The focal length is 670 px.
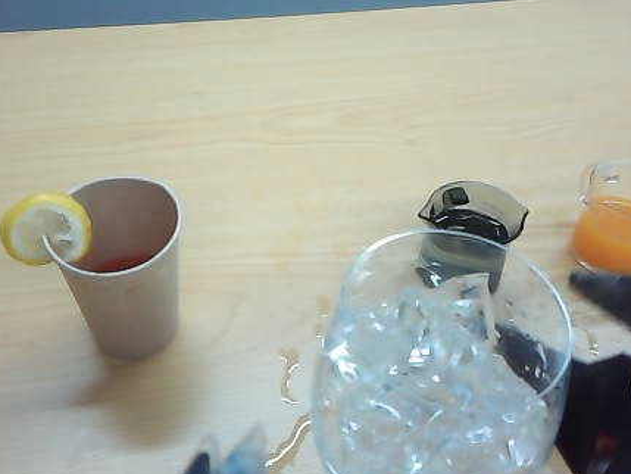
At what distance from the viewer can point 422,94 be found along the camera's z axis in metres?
0.62

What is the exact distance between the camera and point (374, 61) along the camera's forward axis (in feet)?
2.14

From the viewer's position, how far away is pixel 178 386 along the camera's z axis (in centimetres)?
39.3

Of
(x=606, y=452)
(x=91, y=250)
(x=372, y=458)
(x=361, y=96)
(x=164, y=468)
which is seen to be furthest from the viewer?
(x=361, y=96)

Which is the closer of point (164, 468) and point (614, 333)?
point (164, 468)

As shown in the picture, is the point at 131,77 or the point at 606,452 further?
the point at 131,77

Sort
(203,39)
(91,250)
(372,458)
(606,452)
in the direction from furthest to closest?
(203,39)
(91,250)
(606,452)
(372,458)

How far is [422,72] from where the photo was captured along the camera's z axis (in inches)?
25.29

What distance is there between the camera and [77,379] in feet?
1.29

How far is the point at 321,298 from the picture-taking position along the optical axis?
445 mm

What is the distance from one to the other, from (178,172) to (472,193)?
225 mm

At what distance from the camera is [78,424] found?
37.3 cm

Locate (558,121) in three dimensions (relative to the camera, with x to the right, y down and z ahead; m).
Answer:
(0.212, -0.102, 0.596)

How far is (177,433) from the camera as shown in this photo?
1.225ft

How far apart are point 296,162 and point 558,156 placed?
217 millimetres

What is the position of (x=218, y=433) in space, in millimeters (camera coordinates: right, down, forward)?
(-54, 110, 375)

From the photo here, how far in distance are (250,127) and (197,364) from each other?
9.40 inches

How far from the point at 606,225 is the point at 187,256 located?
11.12 inches

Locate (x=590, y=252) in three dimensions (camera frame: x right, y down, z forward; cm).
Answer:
(18.6, 1.0, 46.6)

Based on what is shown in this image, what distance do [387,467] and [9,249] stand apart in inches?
9.45

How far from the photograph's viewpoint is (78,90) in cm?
59.5

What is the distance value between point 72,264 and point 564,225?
34.8cm

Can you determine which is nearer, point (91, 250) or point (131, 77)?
point (91, 250)
